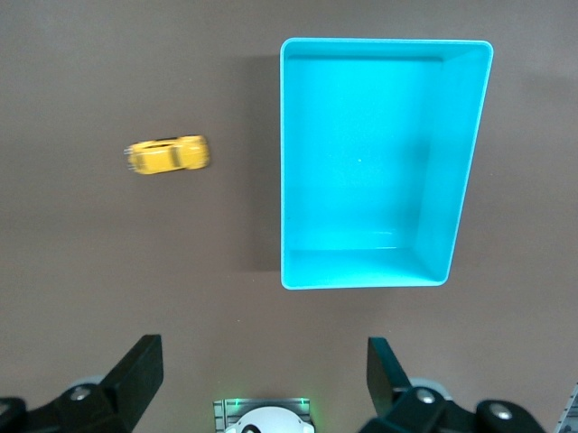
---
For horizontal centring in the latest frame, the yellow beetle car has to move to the right.
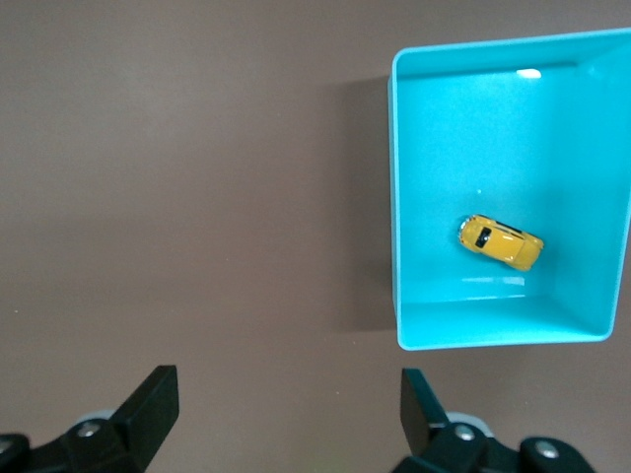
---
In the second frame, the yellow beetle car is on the right.
